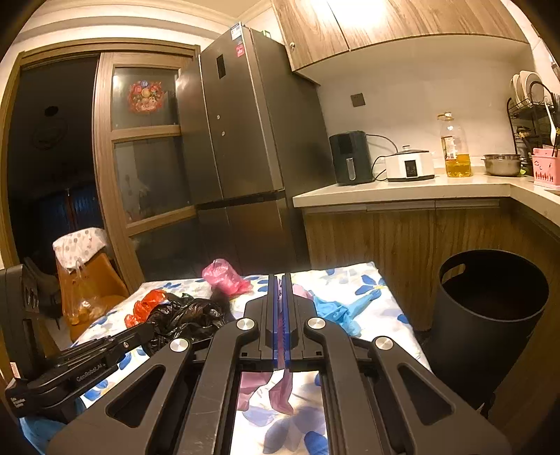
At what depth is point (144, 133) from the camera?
3.615 ft

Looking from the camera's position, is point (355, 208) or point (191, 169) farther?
point (191, 169)

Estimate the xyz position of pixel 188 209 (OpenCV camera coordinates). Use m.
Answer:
(-0.617, -0.137, 1.394)

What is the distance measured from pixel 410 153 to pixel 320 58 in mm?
690

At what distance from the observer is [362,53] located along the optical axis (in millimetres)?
800

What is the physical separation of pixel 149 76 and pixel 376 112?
5.230ft

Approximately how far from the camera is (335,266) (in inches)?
39.77

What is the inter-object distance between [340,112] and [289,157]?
627 mm

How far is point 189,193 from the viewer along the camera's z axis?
144.2 centimetres

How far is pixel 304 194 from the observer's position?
109.4 centimetres

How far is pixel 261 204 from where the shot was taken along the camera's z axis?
997 millimetres

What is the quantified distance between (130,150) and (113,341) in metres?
1.372

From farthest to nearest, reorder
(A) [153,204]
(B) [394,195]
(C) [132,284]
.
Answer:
(A) [153,204]
(C) [132,284]
(B) [394,195]

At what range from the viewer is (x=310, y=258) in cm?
109.5

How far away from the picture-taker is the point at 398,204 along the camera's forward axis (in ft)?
2.460

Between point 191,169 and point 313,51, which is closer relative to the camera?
point 313,51

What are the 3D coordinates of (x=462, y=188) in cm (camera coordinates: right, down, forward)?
(66.2, -14.5, 55.9)
